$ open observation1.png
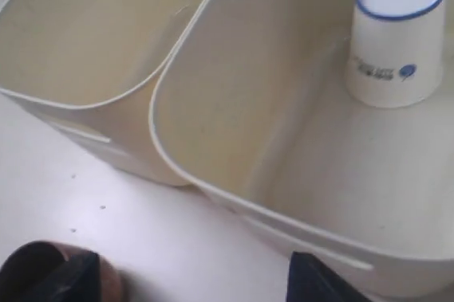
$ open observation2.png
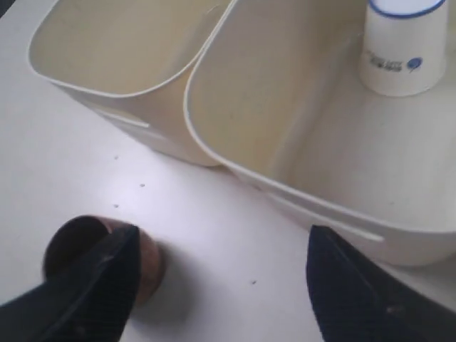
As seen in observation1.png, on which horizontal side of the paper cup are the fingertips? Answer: Left
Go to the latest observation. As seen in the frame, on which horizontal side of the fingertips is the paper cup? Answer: Right
